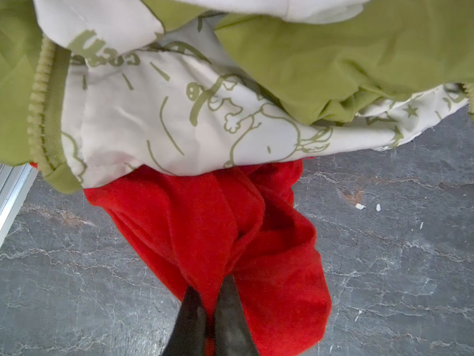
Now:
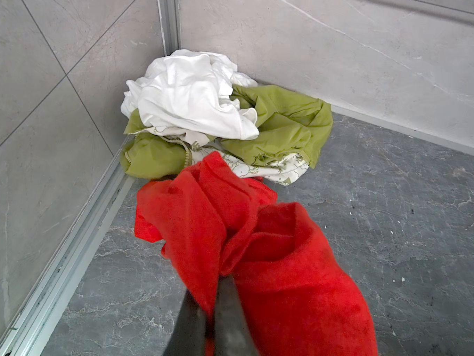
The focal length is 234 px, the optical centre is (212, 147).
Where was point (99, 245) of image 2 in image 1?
[5, 238]
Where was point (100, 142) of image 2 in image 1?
out of view
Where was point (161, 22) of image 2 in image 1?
out of view
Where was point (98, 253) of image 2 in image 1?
[3, 253]
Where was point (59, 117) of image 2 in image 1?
out of view
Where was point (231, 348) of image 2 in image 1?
on the gripper
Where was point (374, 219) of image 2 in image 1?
out of view
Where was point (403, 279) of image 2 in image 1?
out of view
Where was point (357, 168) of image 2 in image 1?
out of view
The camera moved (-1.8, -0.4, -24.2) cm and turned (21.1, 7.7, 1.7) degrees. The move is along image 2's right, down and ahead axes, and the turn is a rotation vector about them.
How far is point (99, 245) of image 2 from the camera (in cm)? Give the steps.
In image 1: (5, 238)
Lens distortion: small, but non-square pixels can throw off triangulation
Depth ≈ 38.1 cm
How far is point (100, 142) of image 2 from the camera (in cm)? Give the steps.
In image 1: out of view, so can't triangulate
Depth ≈ 44.5 cm
